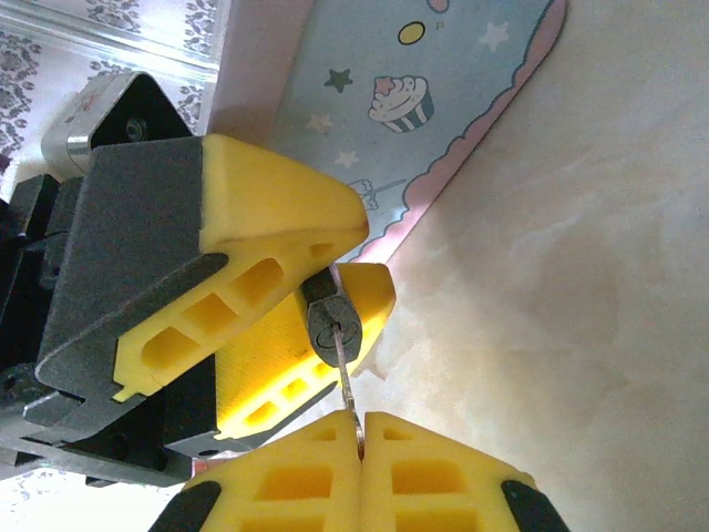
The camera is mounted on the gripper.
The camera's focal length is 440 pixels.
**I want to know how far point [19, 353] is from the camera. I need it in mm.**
Depth: 91 millimetres.

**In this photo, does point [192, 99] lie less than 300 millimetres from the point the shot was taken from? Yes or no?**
no

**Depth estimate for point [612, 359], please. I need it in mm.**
I'd estimate 83 millimetres.

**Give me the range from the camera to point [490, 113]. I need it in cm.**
The depth is 11.9 centimetres.

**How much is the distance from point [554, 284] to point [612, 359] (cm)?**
Around 2.1 centimetres, point to point.

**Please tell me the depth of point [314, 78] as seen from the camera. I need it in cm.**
10.1 centimetres.

